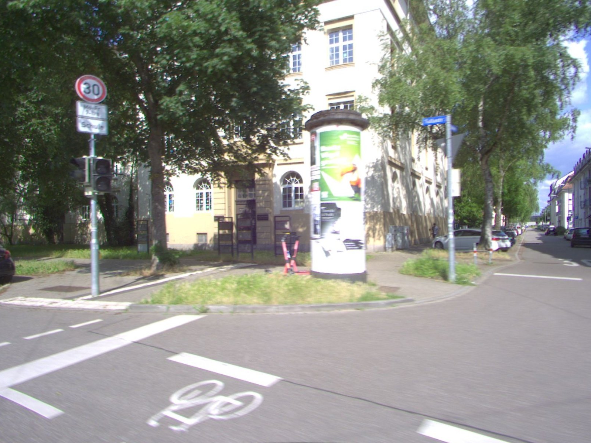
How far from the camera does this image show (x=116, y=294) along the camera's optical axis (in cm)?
843

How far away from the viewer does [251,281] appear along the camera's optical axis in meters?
8.11

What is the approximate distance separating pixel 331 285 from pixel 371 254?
12982 mm

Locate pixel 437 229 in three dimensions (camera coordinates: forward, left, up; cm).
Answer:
(2982, -1176, -62)

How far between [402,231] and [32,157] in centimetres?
2130

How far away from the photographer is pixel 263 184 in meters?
23.0

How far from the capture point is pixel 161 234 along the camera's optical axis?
39.3 feet

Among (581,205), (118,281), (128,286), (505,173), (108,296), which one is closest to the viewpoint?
(108,296)

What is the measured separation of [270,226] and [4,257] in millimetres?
14245

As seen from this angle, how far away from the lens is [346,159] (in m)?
8.84

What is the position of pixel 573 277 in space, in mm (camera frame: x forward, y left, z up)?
(11496, -8944, -1735)

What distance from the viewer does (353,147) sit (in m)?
8.89

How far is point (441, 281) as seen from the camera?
34.0 ft

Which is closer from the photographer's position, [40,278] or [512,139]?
[40,278]

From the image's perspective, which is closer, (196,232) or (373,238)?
(373,238)

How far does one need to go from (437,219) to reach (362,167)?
28.7 metres

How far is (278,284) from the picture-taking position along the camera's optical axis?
7.89 meters

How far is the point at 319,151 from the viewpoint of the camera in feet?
29.6

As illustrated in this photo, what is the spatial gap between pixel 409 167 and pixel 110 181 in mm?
22188

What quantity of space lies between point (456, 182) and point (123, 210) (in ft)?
113

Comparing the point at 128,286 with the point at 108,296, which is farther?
the point at 128,286

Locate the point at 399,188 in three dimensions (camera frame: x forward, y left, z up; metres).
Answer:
(24.51, -7.08, 2.12)

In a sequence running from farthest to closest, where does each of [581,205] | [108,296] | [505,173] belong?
[581,205] > [505,173] > [108,296]
